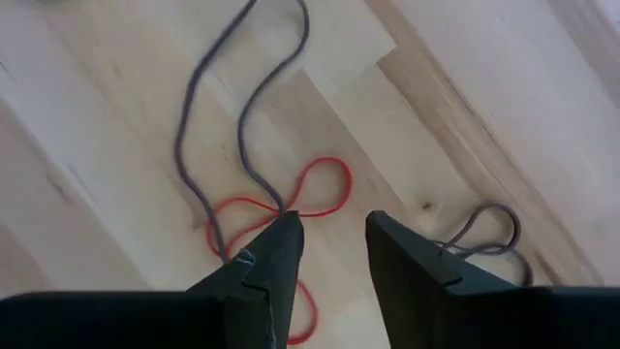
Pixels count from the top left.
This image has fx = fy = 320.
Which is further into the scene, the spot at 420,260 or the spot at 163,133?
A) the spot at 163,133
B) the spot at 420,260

A

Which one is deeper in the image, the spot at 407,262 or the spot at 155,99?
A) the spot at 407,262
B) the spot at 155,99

B

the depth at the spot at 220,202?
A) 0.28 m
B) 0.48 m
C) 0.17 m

C

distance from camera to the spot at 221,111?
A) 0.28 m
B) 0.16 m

B

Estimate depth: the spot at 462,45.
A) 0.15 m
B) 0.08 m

A

